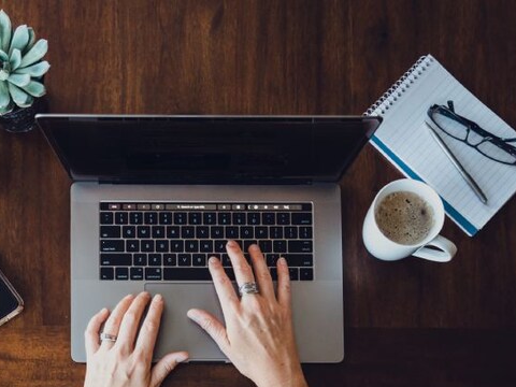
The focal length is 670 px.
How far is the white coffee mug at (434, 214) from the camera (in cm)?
94.5
